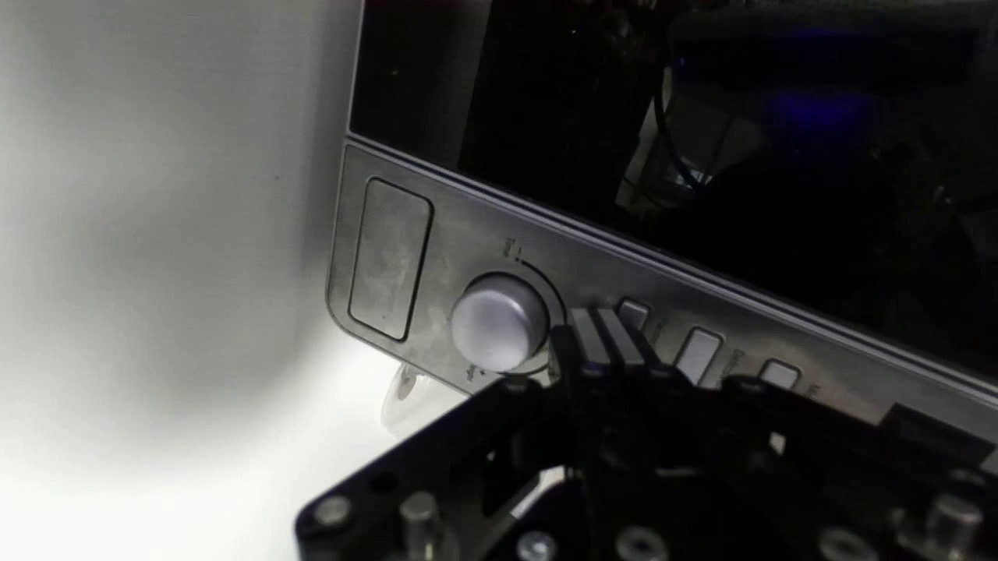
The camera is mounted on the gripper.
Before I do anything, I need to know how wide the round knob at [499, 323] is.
About 3.1 centimetres.
